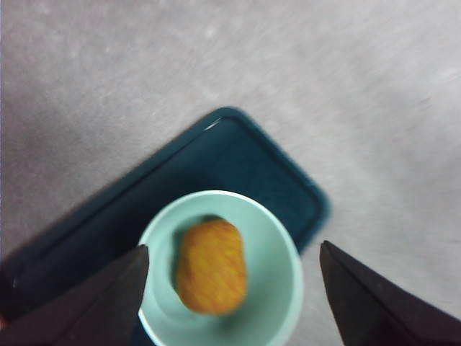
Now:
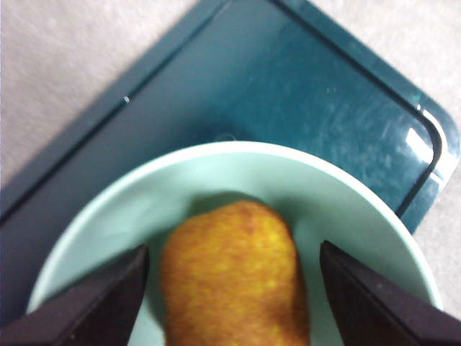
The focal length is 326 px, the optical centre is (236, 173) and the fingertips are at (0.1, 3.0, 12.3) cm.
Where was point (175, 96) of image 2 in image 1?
[187, 165]
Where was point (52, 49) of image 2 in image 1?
[122, 132]
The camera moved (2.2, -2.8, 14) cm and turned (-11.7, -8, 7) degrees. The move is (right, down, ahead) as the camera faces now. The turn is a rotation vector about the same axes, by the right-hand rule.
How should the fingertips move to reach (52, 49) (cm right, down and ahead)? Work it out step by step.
Same point in image 1: (122, 132)
Lens distortion: small
Corrected for the turn = (122, 132) rotated by (11.7, 8, -7) degrees = (159, 77)
Shift in x = 159 − 52 = 107 px
Pixels from centre = 159 − 236 = -77 px
Depth = (focal length × move right − pixels from centre × move ahead) / shift = (326 × 2.2 − (-77) × 14) / 107 = (717.2 − (-1078)) / 107 = 1795.2 / 107 = 16.8 cm
Right of the camera = (x − centre x) × depth / focal length = (52 − 236) × 16.8 / 326 = -9.5 cm
Down from the camera = (y − centre y) × depth / focal length = (49 − 173) × 16.8 / 326 = -6.4 cm
Offset = (right, down, depth) − fingertips = (-9.5, -6.4, 16.8) − (0.1, 3.0, 12.3) = (-9.6, -9.4, 4.5) cm
Between the fingers? no
